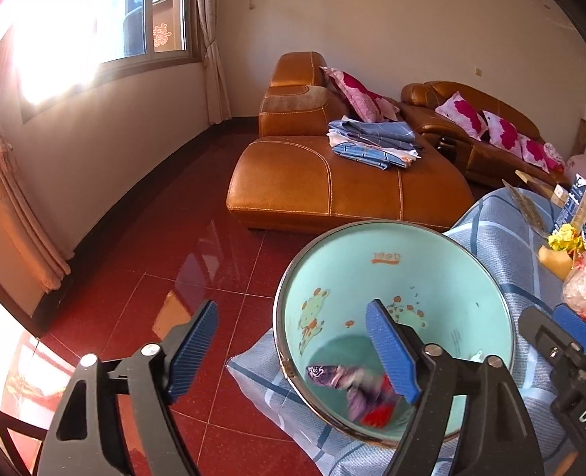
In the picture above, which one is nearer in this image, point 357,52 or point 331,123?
point 331,123

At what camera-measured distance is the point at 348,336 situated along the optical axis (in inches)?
14.17

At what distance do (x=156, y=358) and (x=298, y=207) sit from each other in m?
0.73

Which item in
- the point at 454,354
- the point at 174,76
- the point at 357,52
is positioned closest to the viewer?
the point at 454,354

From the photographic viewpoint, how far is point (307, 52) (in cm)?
125.1

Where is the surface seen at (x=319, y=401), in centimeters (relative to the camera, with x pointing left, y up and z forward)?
(-1.6, -9.6, 11.5)

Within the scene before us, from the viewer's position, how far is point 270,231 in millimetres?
1119

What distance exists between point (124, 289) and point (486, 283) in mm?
1156

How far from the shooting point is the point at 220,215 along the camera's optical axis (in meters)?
1.23

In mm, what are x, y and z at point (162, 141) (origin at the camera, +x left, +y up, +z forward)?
(1022, 762, 1552)

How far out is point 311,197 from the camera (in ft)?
2.56

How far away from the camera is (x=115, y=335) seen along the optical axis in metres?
0.67

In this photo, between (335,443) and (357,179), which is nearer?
(335,443)

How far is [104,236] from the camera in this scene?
108.8cm

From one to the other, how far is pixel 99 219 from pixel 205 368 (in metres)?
1.11

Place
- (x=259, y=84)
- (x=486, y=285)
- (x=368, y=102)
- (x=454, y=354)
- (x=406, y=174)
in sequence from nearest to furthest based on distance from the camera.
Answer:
1. (x=486, y=285)
2. (x=454, y=354)
3. (x=406, y=174)
4. (x=368, y=102)
5. (x=259, y=84)

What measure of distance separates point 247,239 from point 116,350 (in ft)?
2.50

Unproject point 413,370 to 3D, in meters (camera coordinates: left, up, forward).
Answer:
(-0.041, -0.045, 0.064)

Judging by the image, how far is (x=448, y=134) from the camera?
1385mm

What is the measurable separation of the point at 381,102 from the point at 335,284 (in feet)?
5.63

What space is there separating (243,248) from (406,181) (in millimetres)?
727

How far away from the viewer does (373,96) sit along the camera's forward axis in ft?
4.73
